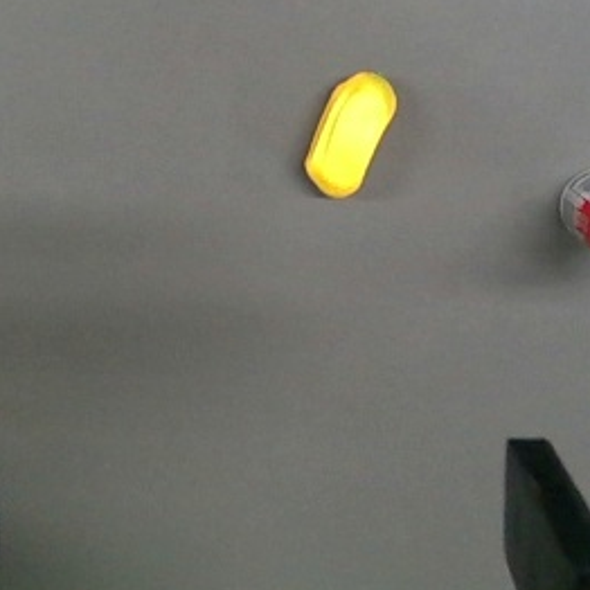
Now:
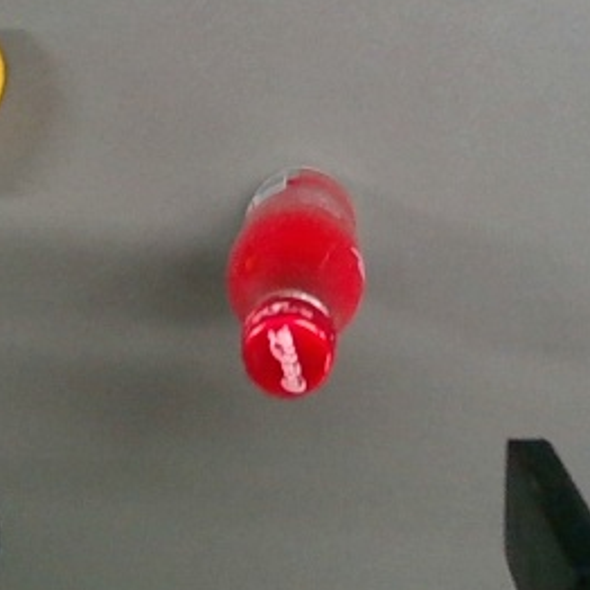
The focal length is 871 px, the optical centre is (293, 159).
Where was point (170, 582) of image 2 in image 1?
[497, 467]
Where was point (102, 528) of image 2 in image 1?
[450, 430]
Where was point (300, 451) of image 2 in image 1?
out of view
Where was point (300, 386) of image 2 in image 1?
out of view
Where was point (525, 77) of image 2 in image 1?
out of view
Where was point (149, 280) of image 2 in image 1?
[489, 252]
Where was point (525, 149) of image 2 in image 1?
out of view
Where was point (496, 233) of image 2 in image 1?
out of view
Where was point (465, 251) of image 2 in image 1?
out of view
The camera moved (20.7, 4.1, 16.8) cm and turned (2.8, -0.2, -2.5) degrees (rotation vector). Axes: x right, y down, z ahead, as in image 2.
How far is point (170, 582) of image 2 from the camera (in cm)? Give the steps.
Match in image 1: (497, 467)
Lens distortion: small
Without the rotation = (497, 467) rotated by (-2.8, 0.2, 2.5) degrees = (489, 525)
Disparity in x = 489 - 170 = 319 px
Pixels from centre = 489 - 293 = 196 px
Depth = (focal length * move right - pixels from centre * move ahead) / disparity = (871 * 20.7 - 196 * 16.8) / 319 = (18029.7 - 3292.8) / 319 = 14736.9 / 319 = 46.2 cm
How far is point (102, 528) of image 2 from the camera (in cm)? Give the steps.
Match in image 1: (450, 430)
Lens distortion: small
Without the rotation = (450, 430) rotated by (-2.8, 0.2, 2.5) degrees = (443, 484)
Disparity in x = 443 - 102 = 341 px
Pixels from centre = 443 - 293 = 150 px
Depth = (focal length * move right - pixels from centre * move ahead) / disparity = (871 * 20.7 - 150 * 16.8) / 341 = (18029.7 - 2520) / 341 = 15509.7 / 341 = 45.5 cm
